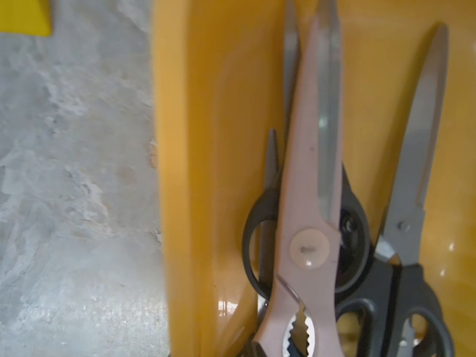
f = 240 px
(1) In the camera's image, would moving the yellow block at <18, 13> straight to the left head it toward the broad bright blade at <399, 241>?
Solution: No
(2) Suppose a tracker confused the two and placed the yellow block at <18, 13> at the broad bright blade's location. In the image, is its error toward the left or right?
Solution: Right
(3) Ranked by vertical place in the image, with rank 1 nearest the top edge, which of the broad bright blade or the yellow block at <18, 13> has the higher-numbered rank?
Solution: The broad bright blade
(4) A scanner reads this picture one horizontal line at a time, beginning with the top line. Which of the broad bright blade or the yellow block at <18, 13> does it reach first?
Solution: The yellow block
